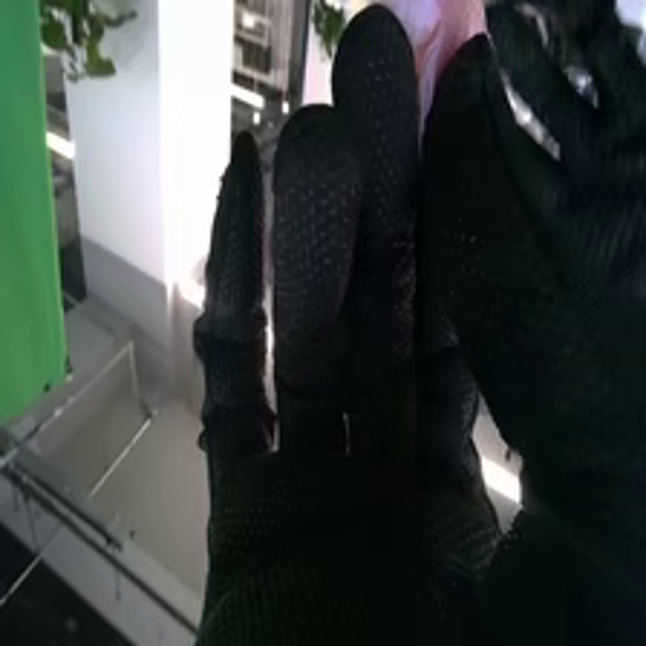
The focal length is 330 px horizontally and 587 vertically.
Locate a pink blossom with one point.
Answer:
[436, 27]

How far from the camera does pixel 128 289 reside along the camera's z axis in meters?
3.67

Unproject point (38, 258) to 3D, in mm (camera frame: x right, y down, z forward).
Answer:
(-1071, -131, 1204)

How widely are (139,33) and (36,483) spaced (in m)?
2.33

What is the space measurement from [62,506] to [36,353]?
1769 millimetres

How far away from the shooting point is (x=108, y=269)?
367.1 centimetres

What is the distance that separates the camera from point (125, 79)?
3.07 m

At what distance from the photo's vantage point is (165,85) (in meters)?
2.96

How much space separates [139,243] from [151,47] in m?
1.16

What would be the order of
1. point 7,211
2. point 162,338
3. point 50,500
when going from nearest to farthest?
point 7,211 < point 50,500 < point 162,338

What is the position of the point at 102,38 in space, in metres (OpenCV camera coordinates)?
(-2.098, -1.488, 3.027)

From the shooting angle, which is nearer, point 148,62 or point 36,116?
point 36,116

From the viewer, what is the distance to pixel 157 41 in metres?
2.90

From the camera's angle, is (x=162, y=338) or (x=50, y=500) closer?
(x=50, y=500)

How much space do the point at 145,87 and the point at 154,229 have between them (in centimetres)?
78.6

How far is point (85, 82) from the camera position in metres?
3.18

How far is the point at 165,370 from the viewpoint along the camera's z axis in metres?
3.82

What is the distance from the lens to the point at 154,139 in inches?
124.10
